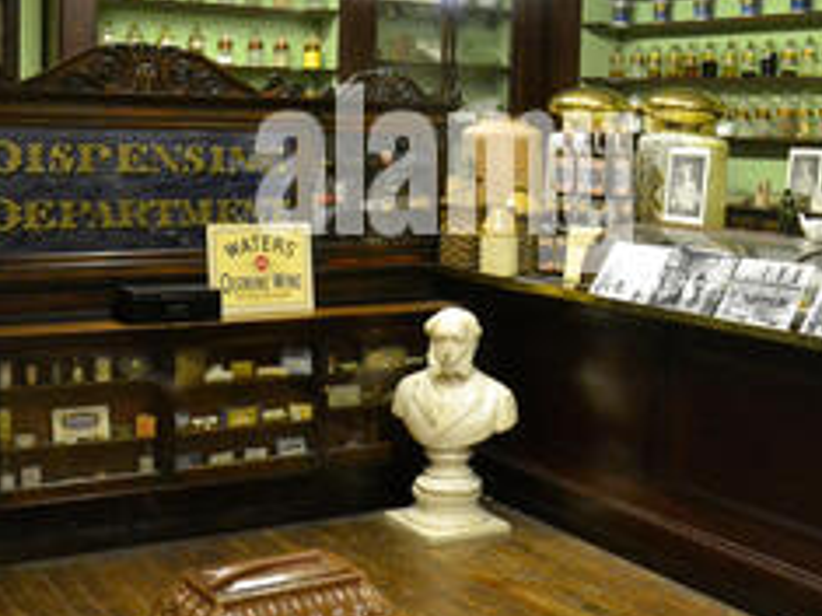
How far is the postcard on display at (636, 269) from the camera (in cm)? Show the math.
Endpoints: (642, 243), (618, 301)
Physical size ≈ 22.9 cm
Apparent size = √((642 − 618)² + (301 − 243)²) = 63 px
Focal length ≈ 1230 px
Depth = focal length × physical size ÷ apparent size = 1230 × 22.9 ÷ 63 = 447.1 cm
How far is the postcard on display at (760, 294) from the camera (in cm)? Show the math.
Endpoints: (721, 296), (810, 296)
Physical size ≈ 28.6 cm
Apparent size = 810 − 721 = 89 px
Depth = focal length × physical size ÷ apparent size = 1230 × 28.6 ÷ 89 = 395.3 cm
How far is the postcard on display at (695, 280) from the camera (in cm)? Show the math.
Endpoints: (710, 248), (683, 312)
Physical size ≈ 23.7 cm
Apparent size = √((710 − 683)² + (312 − 248)²) = 69 px
Depth = focal length × physical size ÷ apparent size = 1230 × 23.7 ÷ 69 = 422.5 cm
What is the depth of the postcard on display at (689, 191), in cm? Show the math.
Endpoints: (689, 146), (682, 225)
Physical size ≈ 30.3 cm
Apparent size = √((689 − 682)² + (225 − 146)²) = 79 px
Depth = focal length × physical size ÷ apparent size = 1230 × 30.3 ÷ 79 = 471.8 cm
